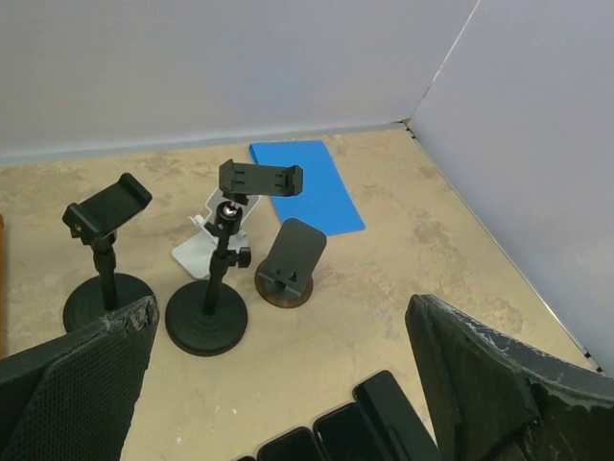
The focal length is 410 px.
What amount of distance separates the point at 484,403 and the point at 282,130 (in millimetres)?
842

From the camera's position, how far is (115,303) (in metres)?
0.521

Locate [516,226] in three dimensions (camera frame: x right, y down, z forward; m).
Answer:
(0.447, -0.009, 0.868)

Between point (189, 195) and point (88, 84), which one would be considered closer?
point (88, 84)

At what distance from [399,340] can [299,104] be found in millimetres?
506

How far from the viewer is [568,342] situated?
2.459ft

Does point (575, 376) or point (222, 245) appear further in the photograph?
point (222, 245)

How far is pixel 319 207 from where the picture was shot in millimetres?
768

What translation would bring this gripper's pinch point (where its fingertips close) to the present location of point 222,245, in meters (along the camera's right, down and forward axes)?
(-0.087, -0.010, 0.304)

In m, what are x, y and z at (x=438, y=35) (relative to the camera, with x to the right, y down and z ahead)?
(0.281, -0.415, 0.873)

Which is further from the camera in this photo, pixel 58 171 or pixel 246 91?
pixel 246 91

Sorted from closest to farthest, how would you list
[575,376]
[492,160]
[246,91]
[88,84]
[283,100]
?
1. [575,376]
2. [88,84]
3. [246,91]
4. [283,100]
5. [492,160]

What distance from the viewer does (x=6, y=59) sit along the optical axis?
542mm

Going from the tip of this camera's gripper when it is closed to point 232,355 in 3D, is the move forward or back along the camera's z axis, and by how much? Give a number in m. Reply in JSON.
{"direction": "forward", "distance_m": 0.409}

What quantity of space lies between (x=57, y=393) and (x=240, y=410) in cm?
47.0

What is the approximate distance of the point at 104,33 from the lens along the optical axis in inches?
22.47

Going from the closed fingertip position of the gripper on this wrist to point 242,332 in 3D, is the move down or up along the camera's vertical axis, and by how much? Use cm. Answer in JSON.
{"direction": "down", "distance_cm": 11.4}

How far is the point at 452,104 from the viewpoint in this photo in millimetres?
958

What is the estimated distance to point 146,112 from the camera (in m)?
0.702

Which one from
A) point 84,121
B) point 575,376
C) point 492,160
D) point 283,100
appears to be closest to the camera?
point 575,376

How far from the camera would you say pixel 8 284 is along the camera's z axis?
0.529 meters

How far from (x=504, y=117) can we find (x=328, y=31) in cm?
40.7

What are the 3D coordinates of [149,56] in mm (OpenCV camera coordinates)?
(-239, -264, 626)

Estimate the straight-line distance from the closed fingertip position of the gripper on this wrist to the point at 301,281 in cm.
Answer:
44.4

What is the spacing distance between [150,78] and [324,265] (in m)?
0.412

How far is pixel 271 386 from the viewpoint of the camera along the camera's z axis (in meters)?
0.546

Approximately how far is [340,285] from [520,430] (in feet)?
1.981
